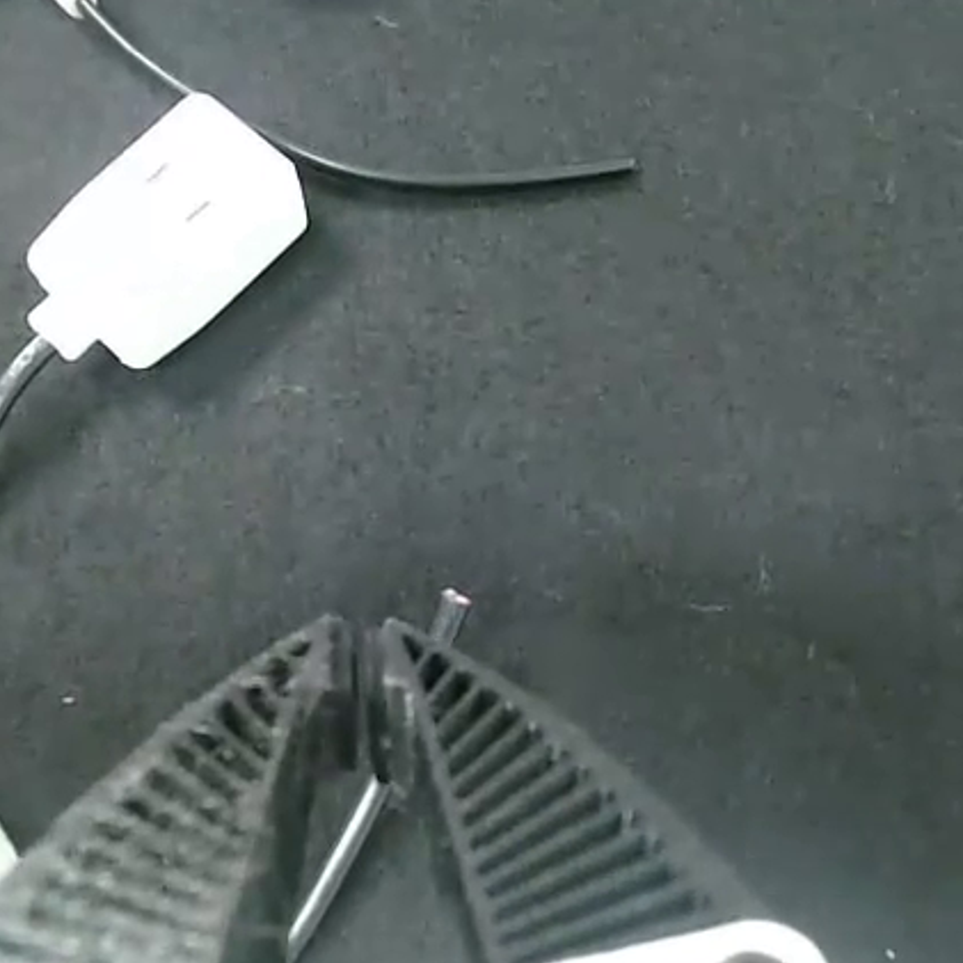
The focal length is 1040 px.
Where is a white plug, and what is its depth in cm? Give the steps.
Position in the image: (190, 213)
Edges: (52, 342), (267, 143)
Size in pixels = sqrt((267 - 52)**2 + (342 - 143)**2) = 293 px
Physical size ~ 5.6 cm
Distance = focal length * physical size / size in pixels = 1040 * 5.6 / 293 = 19.9 cm
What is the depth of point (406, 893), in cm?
18.1
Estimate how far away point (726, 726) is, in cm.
18.4
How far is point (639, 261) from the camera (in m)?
0.21
